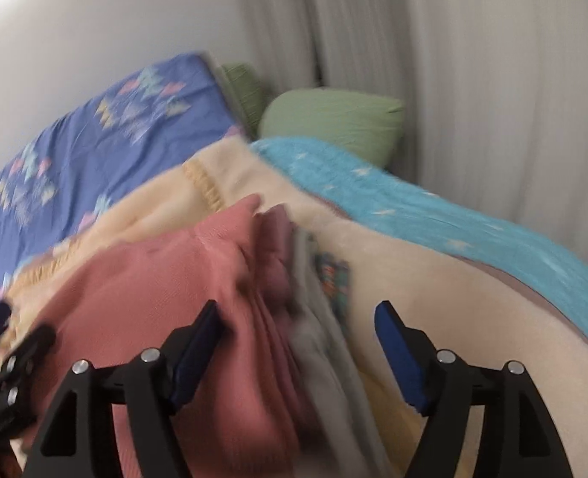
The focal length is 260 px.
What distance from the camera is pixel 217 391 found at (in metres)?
0.09

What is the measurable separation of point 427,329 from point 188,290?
0.15 m

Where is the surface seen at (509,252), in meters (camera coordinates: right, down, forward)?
(0.244, 0.016, 0.222)

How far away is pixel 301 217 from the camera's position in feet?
1.17

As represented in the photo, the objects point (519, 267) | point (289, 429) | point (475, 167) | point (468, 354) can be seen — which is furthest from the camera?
point (475, 167)

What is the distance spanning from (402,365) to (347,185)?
1.345ft

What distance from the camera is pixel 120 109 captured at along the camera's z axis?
73.2 cm

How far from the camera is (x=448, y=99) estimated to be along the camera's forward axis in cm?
48.9

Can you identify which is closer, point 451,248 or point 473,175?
point 451,248

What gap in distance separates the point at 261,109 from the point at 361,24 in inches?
22.74

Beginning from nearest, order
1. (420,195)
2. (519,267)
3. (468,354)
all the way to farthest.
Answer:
(468,354), (519,267), (420,195)

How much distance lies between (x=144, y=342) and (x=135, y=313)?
22mm

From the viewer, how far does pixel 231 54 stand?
1020mm

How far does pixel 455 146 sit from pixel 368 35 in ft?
1.24

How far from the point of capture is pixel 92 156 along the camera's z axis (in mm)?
709

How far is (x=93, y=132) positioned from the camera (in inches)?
27.60

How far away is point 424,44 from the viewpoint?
1.455 feet

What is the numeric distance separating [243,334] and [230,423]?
0.119 feet

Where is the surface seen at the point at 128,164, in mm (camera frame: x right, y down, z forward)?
(-577, -256, 752)

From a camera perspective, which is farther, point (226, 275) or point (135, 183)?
point (135, 183)

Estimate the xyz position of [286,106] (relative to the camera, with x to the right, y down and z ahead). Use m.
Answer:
(-0.026, -0.435, 0.782)

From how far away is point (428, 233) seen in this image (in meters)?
0.31
